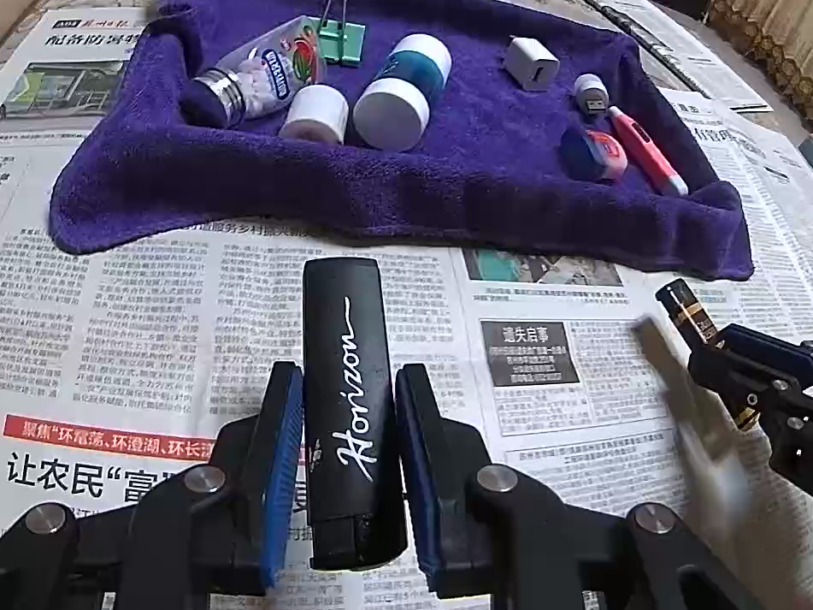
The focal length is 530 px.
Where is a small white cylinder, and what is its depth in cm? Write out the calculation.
Location: (320, 108)
Opposite edges: (289, 109), (347, 117)
Size in pixels = √((347 − 289)² + (117 − 109)²) = 59 px
Actual size ≈ 2.7 cm
Distance from the camera = focal length × actual size / size in pixels = 530 × 2.7 / 59 = 24.3 cm
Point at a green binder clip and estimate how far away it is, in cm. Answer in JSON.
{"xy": [338, 38], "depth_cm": 30.3}
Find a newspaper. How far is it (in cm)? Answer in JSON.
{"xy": [20, 370], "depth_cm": 16.0}
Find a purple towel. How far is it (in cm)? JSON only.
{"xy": [486, 178], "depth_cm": 21.4}
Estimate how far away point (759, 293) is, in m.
0.26
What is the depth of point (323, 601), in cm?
13.3
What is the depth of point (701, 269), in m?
0.25
